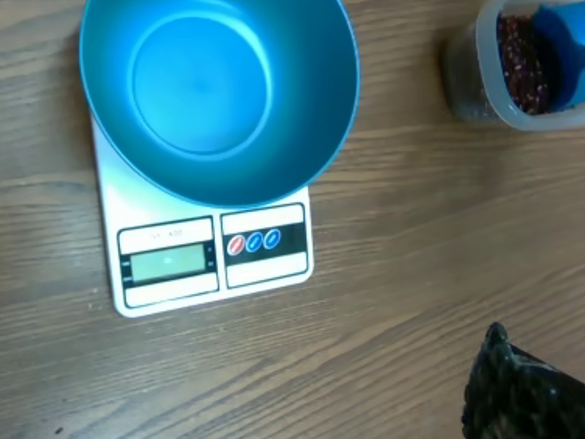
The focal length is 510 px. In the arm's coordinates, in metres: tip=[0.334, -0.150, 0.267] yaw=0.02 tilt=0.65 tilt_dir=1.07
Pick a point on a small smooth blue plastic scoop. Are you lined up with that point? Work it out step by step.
Small smooth blue plastic scoop: pixel (568, 24)
Where the gripper would land if it went straight down: (92, 265)
Offset right in the picture ~ 0.346 m
Offset up in the picture ~ 0.190 m
Picture right, in the arm's axes = (cos(yaw), sin(yaw)) = (cos(0.02), sin(0.02)) = (1.000, 0.020)
Picture up, in the arm's axes = (-sin(yaw), cos(yaw)) = (-0.020, 1.000)
Move = offset right * picture right + offset up * picture up = 0.346 * (1.000, 0.020) + 0.190 * (-0.020, 1.000) = (0.342, 0.197) m
Goal = tip + move = (0.334, -0.150) + (0.342, 0.197) = (0.676, 0.047) m
Distance to move = sqrt(0.342**2 + 0.197**2) = 0.395 m
Lined up (within 0.02 m)? 0.395 >= 0.02, so no
